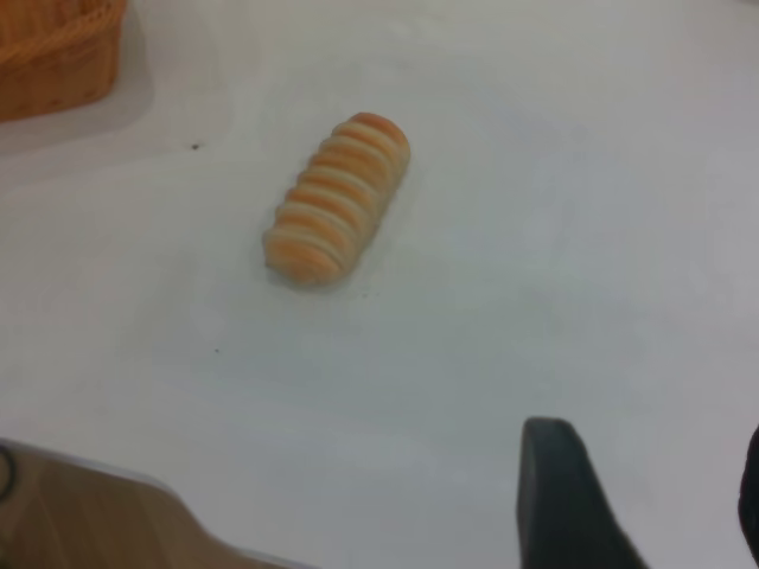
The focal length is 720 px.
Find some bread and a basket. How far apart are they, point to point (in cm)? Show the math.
Bread: pixel (330, 213), depth ~ 47.1 cm
Basket: pixel (59, 44), depth ~ 47.7 cm
Offset in the image plane ~ 20.9 cm
Depth offset = 47.7 - 47.1 = 0.6 cm
Distance = sqrt(offset in the image plane**2 + depth offset**2) = sqrt(20.9**2 + 0.6**2) = 20.9 cm
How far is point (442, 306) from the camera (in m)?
0.492
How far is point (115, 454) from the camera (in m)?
0.425
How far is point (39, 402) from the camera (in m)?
0.438
